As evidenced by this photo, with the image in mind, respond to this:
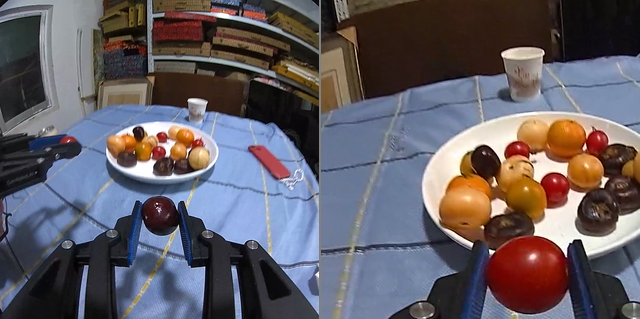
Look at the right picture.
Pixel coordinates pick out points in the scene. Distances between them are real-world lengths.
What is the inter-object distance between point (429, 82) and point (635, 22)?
924mm

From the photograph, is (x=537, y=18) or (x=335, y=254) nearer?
(x=335, y=254)

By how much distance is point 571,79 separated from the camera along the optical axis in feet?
1.975

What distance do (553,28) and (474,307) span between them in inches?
54.63

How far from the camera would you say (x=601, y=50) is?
1259 millimetres

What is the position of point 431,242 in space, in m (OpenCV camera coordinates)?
(-0.049, 0.079, 0.306)

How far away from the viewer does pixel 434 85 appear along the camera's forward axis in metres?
0.655

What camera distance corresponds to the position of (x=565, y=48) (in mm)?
1258

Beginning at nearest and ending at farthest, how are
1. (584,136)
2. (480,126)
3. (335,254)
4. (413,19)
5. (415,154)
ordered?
(335,254)
(584,136)
(480,126)
(415,154)
(413,19)

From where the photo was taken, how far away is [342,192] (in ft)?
1.298

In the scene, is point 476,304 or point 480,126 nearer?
point 476,304

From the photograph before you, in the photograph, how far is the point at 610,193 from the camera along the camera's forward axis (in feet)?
0.889

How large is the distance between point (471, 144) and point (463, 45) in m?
0.988

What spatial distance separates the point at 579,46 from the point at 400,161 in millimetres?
1076

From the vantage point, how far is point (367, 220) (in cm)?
34.4

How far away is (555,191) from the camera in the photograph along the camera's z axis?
0.992ft

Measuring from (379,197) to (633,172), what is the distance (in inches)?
11.25

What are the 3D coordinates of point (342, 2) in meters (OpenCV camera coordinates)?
(-0.606, -0.660, 1.171)

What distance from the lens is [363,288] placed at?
0.873 feet

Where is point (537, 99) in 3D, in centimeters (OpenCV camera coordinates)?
(9.7, -10.4, 54.9)

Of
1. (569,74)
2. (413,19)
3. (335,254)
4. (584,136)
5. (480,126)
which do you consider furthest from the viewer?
(413,19)

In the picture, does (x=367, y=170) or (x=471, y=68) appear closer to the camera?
(x=367, y=170)

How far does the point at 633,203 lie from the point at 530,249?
210mm
